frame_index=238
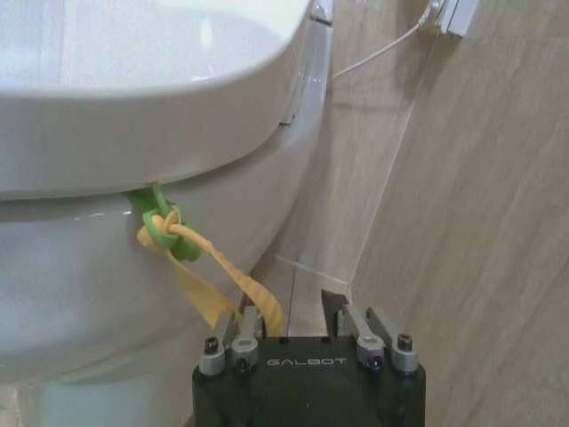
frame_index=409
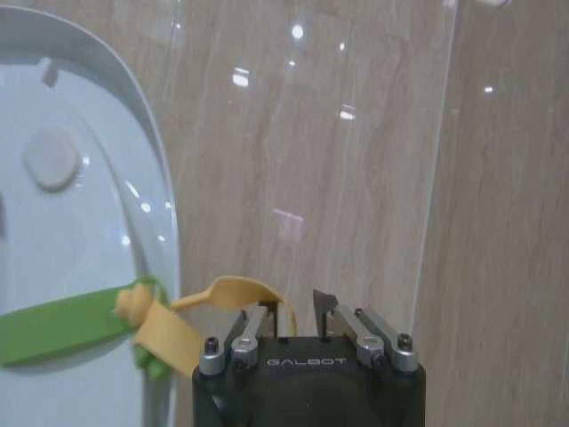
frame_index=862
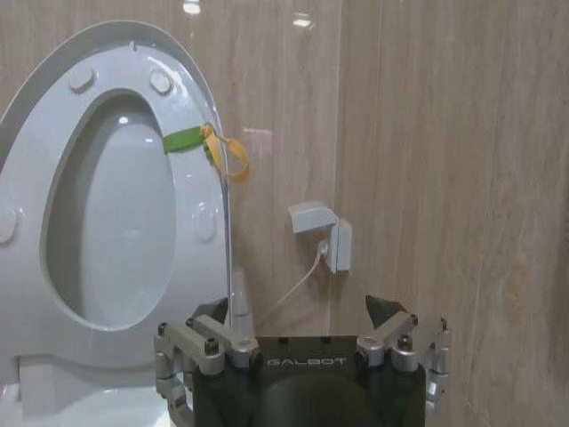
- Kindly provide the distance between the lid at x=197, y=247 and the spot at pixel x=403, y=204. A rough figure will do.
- Roughly 35 cm in a straight line.
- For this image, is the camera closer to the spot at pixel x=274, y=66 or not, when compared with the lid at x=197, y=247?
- no
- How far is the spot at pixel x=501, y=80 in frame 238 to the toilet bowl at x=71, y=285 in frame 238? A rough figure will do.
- Straight line: 55 cm.
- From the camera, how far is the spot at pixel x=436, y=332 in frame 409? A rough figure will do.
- Somewhere near 43 cm.
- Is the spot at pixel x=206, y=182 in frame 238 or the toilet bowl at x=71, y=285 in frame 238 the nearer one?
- The toilet bowl at x=71, y=285 in frame 238, it seems.
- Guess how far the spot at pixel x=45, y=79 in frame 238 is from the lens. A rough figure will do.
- 13 cm, roughly.
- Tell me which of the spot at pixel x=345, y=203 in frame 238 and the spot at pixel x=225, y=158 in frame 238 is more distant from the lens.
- My answer is the spot at pixel x=345, y=203 in frame 238.
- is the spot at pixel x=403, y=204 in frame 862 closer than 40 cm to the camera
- no
